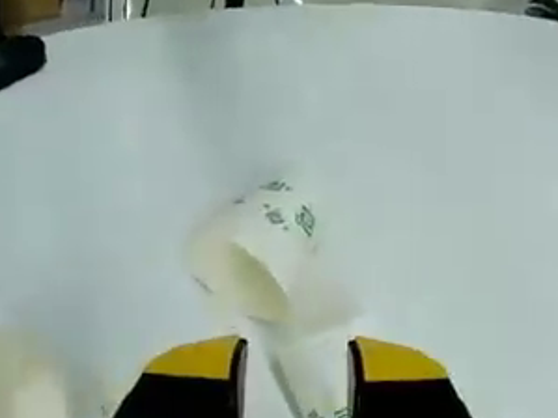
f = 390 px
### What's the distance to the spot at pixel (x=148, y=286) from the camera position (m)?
It's roughly 0.253m from the lens.

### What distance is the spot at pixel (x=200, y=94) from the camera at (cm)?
It's 35.5cm away.

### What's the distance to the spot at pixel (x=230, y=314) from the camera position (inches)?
Its depth is about 10.0in.

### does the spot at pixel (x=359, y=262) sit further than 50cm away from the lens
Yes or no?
no

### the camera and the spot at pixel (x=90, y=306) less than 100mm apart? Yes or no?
no

